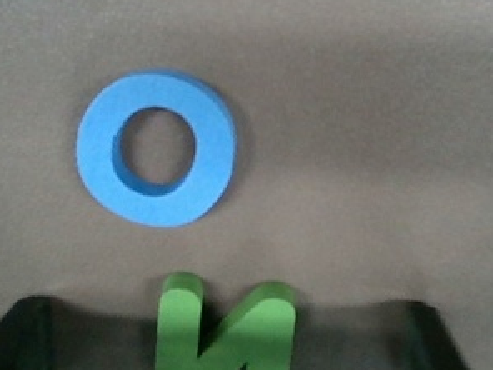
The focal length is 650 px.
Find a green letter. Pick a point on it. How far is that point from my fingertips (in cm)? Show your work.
Where the fingertips would meet: pixel (227, 339), depth: about 16.4 cm
Green letter: pixel (253, 337), depth: about 13.8 cm
Ahead = object depth - fingertip depth = 13.8 - 16.4 = -2.6 cm
Right of the fingertips: about 0.7 cm
Down from the fingertips: about -1.0 cm
Distance = sqrt(ahead^2 + right^2 + down^2) = sqrt((-2.6)^2 + 0.7^2 + (-1.0)^2) = 2.9 cm
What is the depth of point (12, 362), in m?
0.129
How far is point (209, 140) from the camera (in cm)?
13.2
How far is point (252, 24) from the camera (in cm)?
13.6
